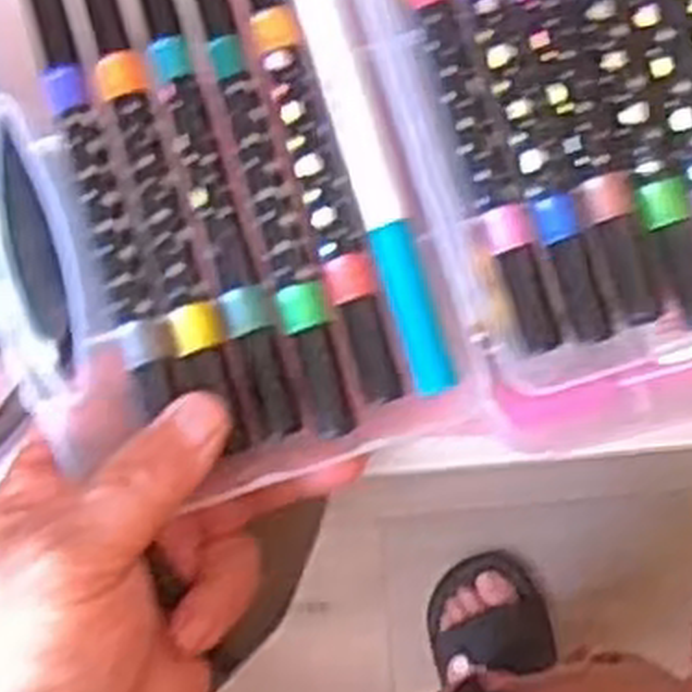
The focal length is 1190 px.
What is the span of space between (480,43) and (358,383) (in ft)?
0.34

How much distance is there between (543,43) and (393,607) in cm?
82.6

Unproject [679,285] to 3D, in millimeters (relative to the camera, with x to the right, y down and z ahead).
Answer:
(94, -17, 329)

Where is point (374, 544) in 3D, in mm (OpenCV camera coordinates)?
(28, 174, 1086)

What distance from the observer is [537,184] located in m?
0.33

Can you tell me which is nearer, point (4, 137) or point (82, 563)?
point (82, 563)

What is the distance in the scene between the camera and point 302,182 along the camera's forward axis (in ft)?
1.11

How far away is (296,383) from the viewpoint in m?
0.34

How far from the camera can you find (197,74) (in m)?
0.34

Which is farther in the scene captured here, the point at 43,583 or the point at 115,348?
the point at 115,348

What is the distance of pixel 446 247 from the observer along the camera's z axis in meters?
0.33

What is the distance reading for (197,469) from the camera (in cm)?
32.1

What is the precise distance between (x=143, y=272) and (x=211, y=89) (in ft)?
0.18

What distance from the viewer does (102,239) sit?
0.34 meters

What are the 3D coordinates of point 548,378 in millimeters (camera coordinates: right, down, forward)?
(59, 9, 343)

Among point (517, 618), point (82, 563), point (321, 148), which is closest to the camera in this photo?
point (82, 563)

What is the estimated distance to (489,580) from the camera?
3.526ft

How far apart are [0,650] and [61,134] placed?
0.14 metres

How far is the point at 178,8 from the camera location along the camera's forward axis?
0.35 meters

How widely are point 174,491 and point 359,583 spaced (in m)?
0.79

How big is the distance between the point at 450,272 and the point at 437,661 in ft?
2.63

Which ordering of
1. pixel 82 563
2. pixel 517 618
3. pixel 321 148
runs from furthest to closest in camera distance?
pixel 517 618 > pixel 321 148 > pixel 82 563

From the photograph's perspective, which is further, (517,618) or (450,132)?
(517,618)
